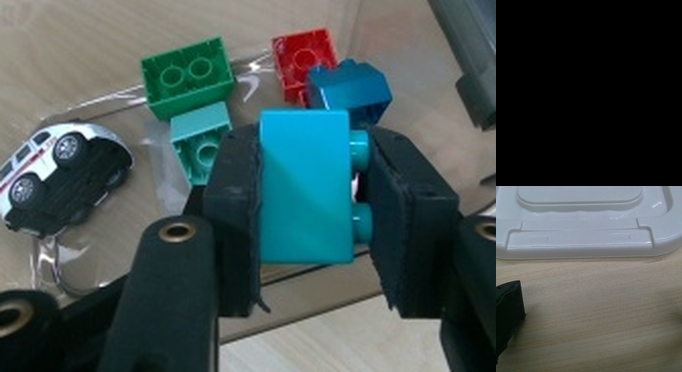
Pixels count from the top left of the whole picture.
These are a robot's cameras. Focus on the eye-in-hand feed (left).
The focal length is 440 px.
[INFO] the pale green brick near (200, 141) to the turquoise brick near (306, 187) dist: 142 millimetres
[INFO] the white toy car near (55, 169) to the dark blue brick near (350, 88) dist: 143 millimetres
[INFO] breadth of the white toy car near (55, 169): 64 millimetres
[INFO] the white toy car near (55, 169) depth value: 208 millimetres
